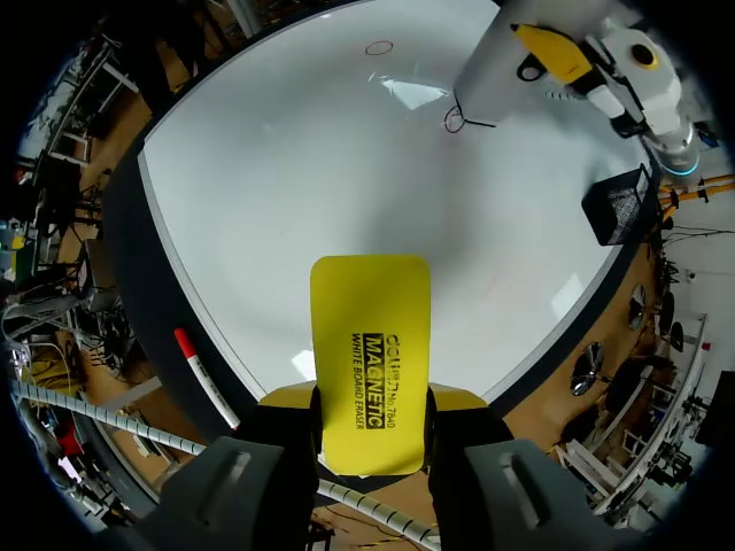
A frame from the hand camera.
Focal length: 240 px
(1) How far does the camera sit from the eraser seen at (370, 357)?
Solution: 0.089 metres
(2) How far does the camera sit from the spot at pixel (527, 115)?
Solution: 0.210 metres
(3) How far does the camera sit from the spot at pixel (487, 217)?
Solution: 0.217 metres
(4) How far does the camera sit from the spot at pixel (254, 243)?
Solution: 0.215 metres
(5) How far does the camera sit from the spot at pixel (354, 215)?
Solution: 0.215 metres
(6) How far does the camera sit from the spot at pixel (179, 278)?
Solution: 0.215 metres
